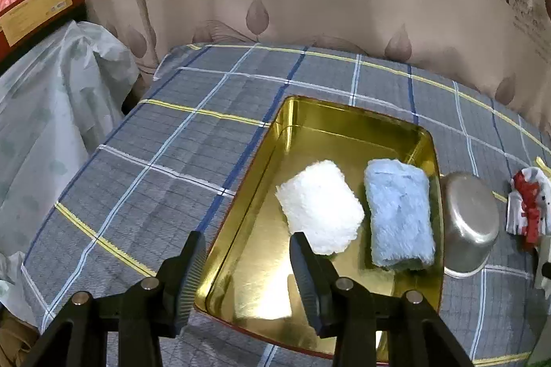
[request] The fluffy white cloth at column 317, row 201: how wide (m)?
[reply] 0.061 m
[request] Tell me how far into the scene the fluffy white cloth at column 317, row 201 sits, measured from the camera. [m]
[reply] 0.182 m
